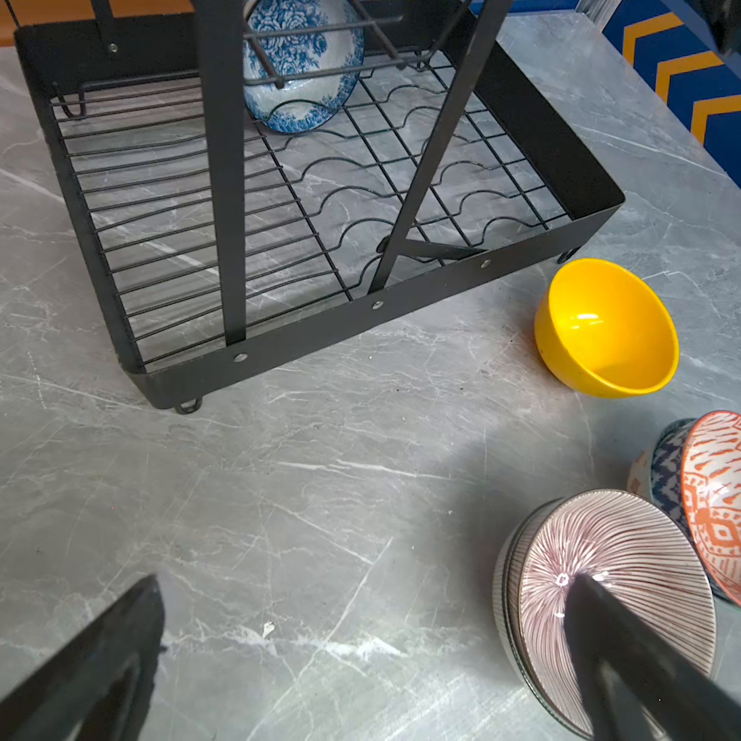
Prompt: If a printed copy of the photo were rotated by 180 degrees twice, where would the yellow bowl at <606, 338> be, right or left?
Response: right

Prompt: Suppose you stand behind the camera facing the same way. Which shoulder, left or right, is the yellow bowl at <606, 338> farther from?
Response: left

